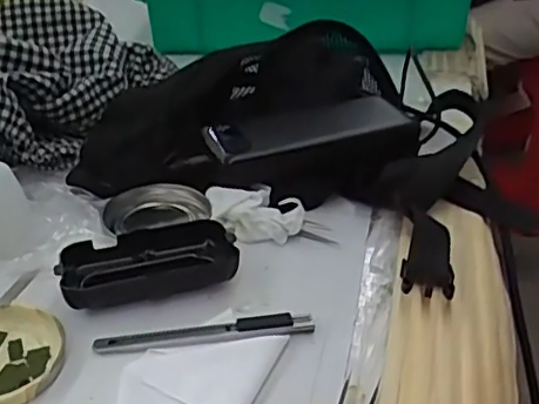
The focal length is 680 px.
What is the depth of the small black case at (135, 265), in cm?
43.6
